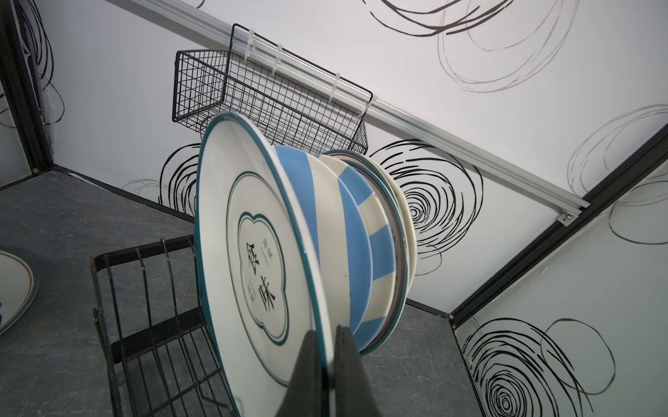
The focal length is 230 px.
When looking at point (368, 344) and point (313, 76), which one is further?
point (313, 76)

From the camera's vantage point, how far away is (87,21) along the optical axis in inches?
17.66

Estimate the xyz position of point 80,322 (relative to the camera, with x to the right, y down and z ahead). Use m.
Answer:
(-0.395, 0.171, 0.373)

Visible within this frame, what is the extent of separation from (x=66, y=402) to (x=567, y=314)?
0.870 m

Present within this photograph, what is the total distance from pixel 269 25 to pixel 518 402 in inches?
34.96

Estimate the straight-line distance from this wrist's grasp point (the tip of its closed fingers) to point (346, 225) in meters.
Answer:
0.107

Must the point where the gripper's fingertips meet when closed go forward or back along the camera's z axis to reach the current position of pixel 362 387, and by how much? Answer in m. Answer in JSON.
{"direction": "back", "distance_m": 0.031}

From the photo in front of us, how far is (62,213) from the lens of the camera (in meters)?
0.490

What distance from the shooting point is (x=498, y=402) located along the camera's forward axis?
557 mm

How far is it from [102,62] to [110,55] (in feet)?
0.094

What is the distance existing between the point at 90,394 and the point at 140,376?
0.175 ft

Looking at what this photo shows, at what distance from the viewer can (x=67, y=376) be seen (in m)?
0.325

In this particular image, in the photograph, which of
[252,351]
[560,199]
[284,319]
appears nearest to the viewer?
[284,319]

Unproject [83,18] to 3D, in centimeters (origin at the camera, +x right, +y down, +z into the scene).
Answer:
(-46.7, -34.0, 44.7)

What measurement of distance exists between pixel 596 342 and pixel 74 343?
0.892 m

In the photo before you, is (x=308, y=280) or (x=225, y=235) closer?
(x=308, y=280)

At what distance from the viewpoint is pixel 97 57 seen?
47.9 centimetres

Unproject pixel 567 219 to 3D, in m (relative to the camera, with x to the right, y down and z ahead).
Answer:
(0.535, 0.023, 0.519)

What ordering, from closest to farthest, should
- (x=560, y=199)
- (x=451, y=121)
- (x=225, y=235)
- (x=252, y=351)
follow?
(x=252, y=351) < (x=225, y=235) < (x=451, y=121) < (x=560, y=199)

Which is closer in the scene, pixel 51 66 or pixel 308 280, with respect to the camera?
pixel 308 280

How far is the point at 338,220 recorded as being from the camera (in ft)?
0.638

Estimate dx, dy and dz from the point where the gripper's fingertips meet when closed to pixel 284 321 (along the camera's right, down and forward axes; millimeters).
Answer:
(-28, 16, 50)

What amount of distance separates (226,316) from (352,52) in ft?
1.414

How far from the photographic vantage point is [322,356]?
3.02 inches

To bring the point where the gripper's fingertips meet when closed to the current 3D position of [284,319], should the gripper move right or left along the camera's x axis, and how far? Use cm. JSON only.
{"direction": "left", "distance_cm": 2.7}

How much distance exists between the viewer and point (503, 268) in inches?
24.76

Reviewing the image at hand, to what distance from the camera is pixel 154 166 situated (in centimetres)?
58.8
